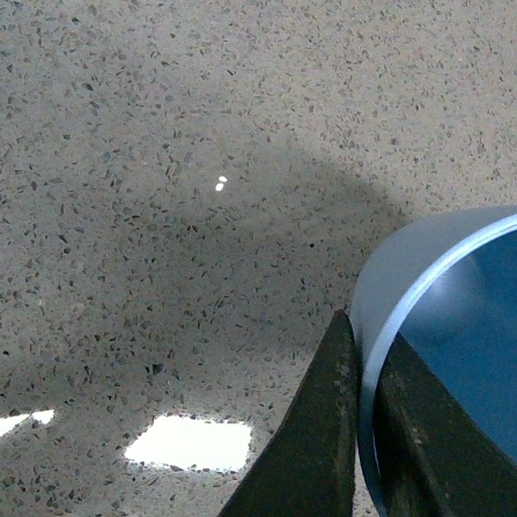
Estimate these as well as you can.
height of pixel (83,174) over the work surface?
0.000m.
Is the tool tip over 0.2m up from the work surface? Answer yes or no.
No.
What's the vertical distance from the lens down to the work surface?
0.173m.
